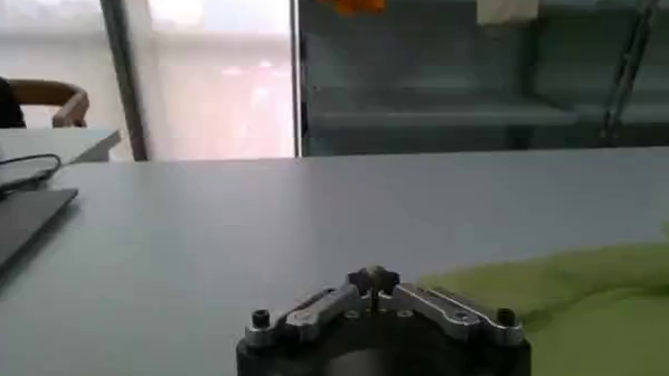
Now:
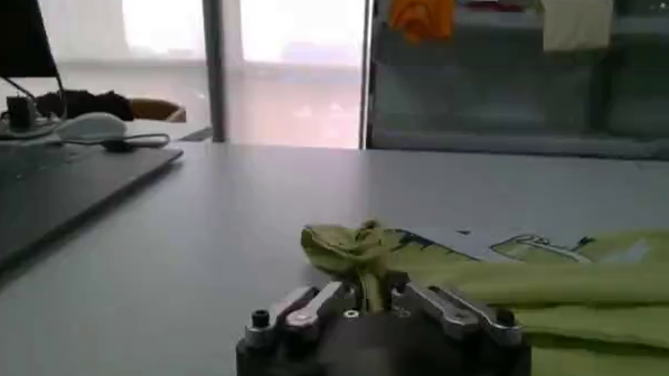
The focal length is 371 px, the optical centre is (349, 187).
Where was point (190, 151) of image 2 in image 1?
[89, 181]
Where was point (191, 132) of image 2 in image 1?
[91, 146]
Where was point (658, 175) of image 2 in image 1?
[593, 168]
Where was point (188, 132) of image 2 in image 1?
[86, 147]
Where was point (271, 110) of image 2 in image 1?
[192, 87]
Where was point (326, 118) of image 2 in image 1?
[255, 93]
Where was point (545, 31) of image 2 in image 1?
[478, 4]
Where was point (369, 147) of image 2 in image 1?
[305, 133]
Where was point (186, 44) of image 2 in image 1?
[76, 11]
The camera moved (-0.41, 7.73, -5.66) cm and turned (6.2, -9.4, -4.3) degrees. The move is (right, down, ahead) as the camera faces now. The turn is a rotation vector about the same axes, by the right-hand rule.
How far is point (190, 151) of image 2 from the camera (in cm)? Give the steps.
In image 1: (89, 181)
Lens distortion: small
Without the rotation = (89, 181) rotated by (-6.2, 9.4, 4.3) degrees = (170, 204)
Shift in y = 204 − 151 = 53 px
Pixels from centre = 204 − 187 = 17 px
Depth = (focal length × move down − pixels from centre × move ahead) ÷ shift = (371 × 7.73 − 17 × (-5.66)) ÷ 53 = (2867.83 − (-96.22)) ÷ 53 = 2964.05 ÷ 53 = 55.9 cm
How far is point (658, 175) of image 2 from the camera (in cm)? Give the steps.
In image 1: (593, 168)
Lens distortion: small
Without the rotation = (593, 168) rotated by (-6.2, 9.4, 4.3) degrees = (692, 232)
Shift in y = 232 − 175 = 57 px
Pixels from centre = 232 − 187 = 45 px
Depth = (focal length × move down − pixels from centre × move ahead) ÷ shift = (371 × 7.73 − 45 × (-5.66)) ÷ 57 = (2867.83 − (-254.7)) ÷ 57 = 3122.53 ÷ 57 = 54.8 cm
